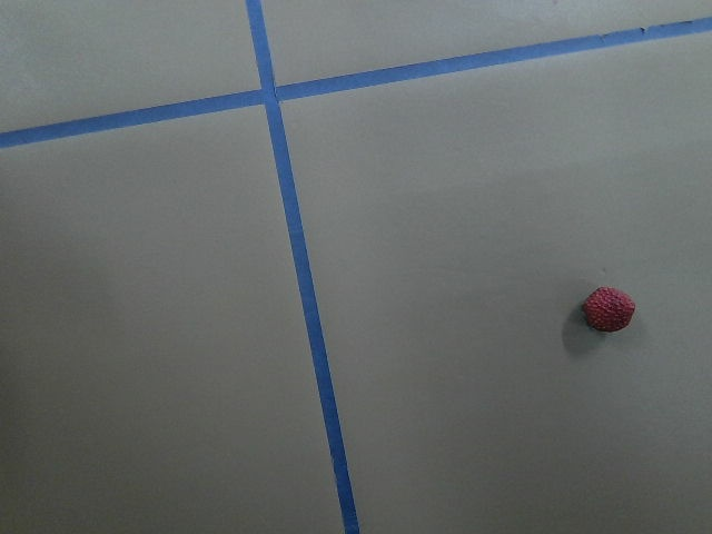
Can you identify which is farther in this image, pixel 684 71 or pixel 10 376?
pixel 684 71

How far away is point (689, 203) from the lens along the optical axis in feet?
1.20

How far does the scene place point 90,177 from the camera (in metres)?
0.34

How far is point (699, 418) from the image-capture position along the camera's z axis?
0.37 metres

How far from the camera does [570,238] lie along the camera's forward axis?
1.182ft

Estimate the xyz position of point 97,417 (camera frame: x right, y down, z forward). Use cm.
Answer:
(-17.2, 9.8, 34.3)

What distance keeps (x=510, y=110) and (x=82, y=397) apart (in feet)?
1.14

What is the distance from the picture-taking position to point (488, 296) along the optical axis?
357 mm

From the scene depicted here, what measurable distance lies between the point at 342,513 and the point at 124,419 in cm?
16.0

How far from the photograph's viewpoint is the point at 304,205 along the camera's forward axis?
13.74 inches

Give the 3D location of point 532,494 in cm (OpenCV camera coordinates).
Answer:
(12.3, 15.7, 36.1)

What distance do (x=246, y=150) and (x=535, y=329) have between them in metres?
0.23

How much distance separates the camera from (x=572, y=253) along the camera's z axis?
360 millimetres

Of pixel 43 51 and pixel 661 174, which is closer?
pixel 43 51

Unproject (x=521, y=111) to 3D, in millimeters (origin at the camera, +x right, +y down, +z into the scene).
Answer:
(113, -109, 357)

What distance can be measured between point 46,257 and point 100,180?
62 millimetres

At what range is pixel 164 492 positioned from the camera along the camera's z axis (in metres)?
0.35

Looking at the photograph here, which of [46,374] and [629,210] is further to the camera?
[629,210]

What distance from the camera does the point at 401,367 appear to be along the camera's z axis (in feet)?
1.16

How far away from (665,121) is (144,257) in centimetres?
37.2

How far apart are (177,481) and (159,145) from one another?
22.5 cm
